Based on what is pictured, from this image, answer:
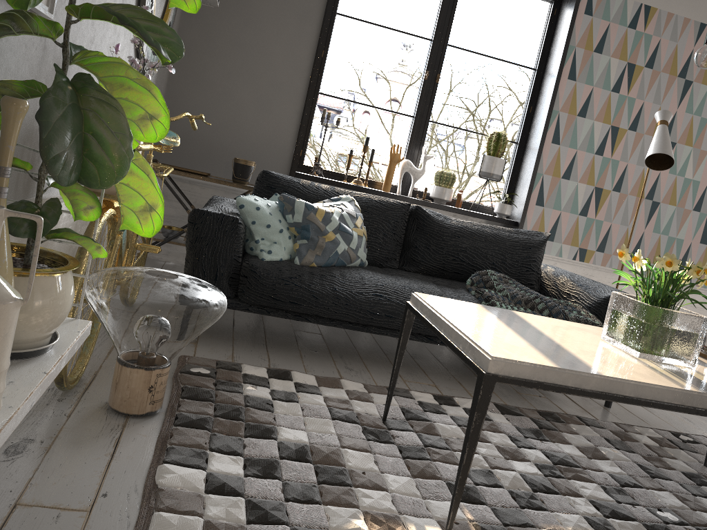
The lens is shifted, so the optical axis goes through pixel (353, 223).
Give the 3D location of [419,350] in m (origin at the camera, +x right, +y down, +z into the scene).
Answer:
(0.37, 0.71, 3.40)

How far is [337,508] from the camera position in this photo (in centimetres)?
159

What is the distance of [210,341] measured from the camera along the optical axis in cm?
275

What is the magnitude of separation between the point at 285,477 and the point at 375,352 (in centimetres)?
149

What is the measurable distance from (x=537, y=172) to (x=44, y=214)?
409cm

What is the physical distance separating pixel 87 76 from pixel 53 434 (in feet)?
3.42

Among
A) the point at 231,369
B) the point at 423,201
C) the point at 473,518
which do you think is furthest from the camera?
the point at 423,201

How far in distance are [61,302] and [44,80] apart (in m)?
0.81

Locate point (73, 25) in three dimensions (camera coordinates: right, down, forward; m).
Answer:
(-0.86, -0.60, 1.87)

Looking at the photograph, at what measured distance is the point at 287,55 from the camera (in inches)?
166

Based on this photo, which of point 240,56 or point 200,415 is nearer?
point 200,415

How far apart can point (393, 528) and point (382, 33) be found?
35572 millimetres

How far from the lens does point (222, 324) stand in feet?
9.96

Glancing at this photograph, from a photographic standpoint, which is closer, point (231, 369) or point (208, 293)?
point (208, 293)

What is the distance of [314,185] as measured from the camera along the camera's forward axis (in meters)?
3.33

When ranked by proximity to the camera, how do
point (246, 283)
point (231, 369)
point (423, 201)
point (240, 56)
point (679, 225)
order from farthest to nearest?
1. point (679, 225)
2. point (423, 201)
3. point (240, 56)
4. point (246, 283)
5. point (231, 369)

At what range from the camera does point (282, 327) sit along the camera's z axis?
10.6 feet

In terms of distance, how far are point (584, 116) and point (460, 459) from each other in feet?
12.3

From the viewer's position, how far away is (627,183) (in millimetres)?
4823

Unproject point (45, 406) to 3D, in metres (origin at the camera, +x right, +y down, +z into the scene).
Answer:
(-0.92, 0.55, 1.82)

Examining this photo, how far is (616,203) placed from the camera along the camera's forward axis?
4.83 metres

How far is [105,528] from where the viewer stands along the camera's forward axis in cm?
134
